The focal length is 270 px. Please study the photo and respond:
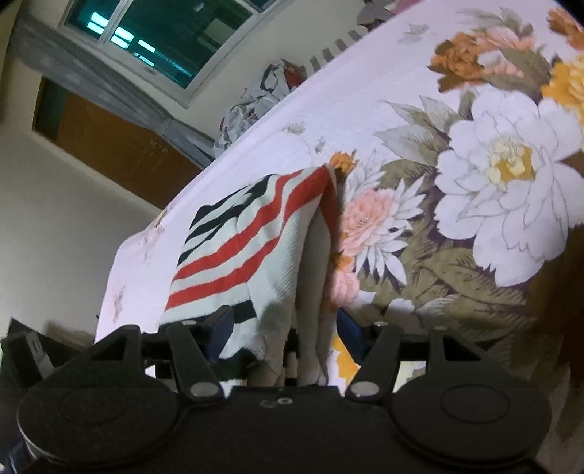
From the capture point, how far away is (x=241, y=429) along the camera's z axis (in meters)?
0.045

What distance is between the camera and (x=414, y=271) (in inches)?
6.01

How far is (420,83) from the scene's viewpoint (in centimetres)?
21.1

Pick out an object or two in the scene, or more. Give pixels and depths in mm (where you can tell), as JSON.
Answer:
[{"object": "brown door", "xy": [110, 146], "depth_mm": 2008}, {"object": "window", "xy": [153, 44]}]

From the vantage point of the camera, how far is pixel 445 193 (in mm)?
156

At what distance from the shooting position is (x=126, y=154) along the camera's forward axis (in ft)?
6.909

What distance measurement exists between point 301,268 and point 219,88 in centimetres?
192.8

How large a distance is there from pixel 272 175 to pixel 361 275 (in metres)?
0.141

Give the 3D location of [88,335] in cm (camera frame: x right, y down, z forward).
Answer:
(-173.6, 77.3, 183.1)

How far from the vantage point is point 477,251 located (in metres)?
0.125

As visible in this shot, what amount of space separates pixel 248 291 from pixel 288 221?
59 millimetres

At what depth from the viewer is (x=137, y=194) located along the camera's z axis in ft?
8.345

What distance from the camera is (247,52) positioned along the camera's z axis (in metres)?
1.441

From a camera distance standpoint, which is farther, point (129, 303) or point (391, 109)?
point (129, 303)

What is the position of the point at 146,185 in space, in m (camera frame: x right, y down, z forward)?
(-1.394, -0.630, 2.427)

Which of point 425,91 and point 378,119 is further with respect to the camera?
point 378,119

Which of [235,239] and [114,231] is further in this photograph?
[114,231]

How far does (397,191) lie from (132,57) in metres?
2.230
